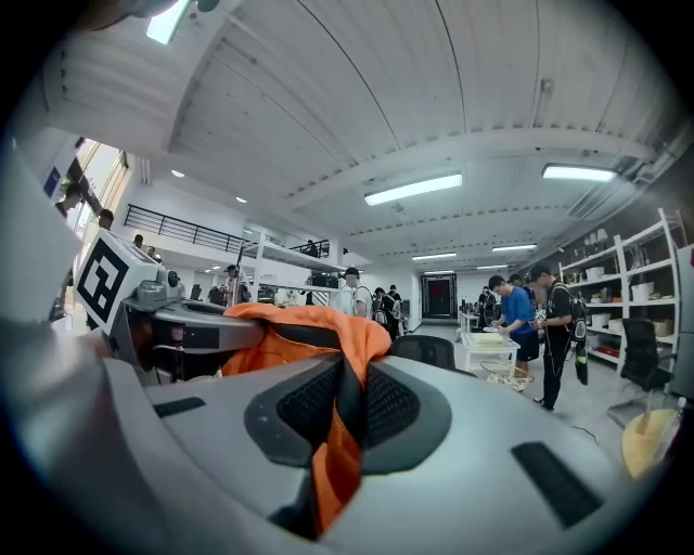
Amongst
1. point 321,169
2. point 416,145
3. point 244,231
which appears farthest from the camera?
point 244,231

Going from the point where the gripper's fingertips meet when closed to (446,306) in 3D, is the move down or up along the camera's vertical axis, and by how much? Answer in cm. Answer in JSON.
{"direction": "down", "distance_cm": 122.7}

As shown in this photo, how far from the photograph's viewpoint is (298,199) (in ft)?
8.111

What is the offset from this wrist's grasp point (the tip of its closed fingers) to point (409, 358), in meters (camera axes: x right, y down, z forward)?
(0.289, 0.366, 0.609)

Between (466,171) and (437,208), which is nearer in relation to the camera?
(466,171)

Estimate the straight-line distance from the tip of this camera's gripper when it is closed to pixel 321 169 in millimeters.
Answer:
2392

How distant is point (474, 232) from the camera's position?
3.451 meters

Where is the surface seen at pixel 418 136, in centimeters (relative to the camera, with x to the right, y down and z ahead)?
(70.5, -143.9, 136.2)

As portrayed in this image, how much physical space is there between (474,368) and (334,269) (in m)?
2.664

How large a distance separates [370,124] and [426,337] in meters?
1.892

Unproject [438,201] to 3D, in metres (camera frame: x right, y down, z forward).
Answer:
(1.501, -1.220, 2.490)

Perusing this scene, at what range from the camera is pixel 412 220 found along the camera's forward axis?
129.24 inches

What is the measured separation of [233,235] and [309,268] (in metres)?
6.423

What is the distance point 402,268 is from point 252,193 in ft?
16.097

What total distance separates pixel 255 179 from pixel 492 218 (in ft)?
14.280

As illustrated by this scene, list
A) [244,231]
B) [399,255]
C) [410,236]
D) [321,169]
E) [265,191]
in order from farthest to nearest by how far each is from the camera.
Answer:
[244,231], [399,255], [410,236], [265,191], [321,169]

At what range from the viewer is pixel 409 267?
5.474m

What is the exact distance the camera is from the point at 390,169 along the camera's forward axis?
1660mm

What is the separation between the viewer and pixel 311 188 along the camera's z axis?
229.6 cm

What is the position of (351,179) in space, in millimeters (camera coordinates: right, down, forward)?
(8, -1186, 1929)

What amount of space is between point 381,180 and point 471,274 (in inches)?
187.83

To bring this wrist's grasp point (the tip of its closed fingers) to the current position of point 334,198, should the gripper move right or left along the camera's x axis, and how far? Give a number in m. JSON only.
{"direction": "left", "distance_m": 0.281}

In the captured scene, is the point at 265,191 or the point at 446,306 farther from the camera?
the point at 446,306

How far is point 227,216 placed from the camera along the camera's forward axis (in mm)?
6556

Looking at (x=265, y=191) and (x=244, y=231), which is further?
(x=244, y=231)

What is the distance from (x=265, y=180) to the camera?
7.022ft

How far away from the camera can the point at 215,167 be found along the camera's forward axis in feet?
5.584
